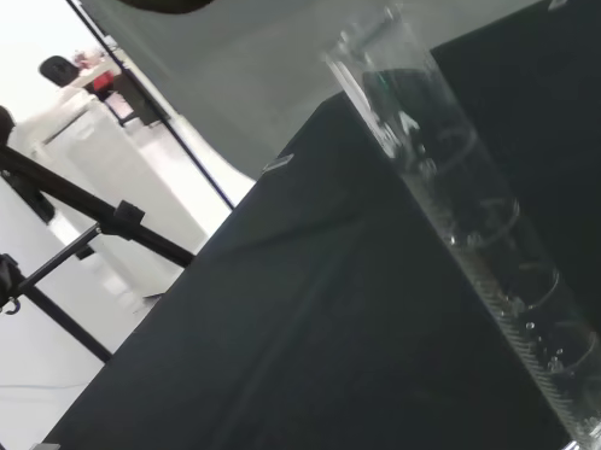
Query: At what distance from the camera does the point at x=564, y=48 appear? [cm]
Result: 66.4 centimetres.
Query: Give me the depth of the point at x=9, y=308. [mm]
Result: 2366 millimetres.
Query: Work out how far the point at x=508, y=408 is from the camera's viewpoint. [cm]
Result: 35.4 centimetres.
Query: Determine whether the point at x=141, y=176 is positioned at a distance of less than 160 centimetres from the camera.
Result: Nope.
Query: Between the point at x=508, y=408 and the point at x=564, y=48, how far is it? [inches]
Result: 16.4 inches.
